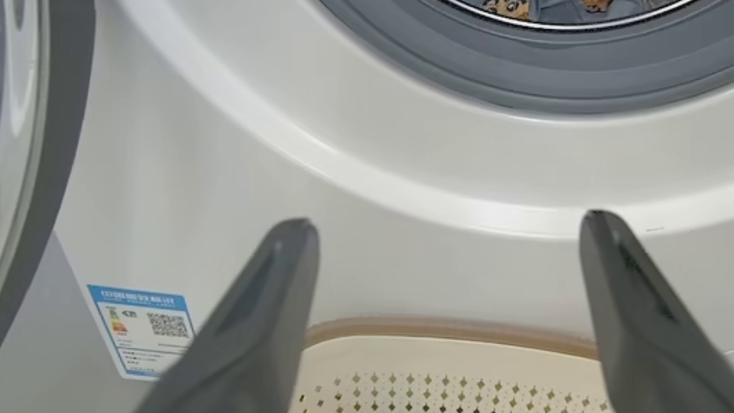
- Between the spot at pixel (181, 236) and the spot at pixel (134, 28), what's closest to the camera?
- The spot at pixel (134, 28), by the look of it.
- How much distance lies between the spot at pixel (418, 90) and the spot at pixel (559, 137), point to point?
- 8.4 cm or so.
- Need depth of the spot at pixel (559, 137) from the camera.
- Roughly 36.7 cm from the viewpoint.
- Judging from the image, how far is the spot at pixel (382, 131) from the spot at pixel (181, 236)?
- roughly 14.5 cm
- The spot at pixel (20, 379) is how far from the camera?
- Roughly 59.3 cm from the viewpoint.
- The spot at pixel (418, 90) — depth?
- 36.0 cm, roughly.
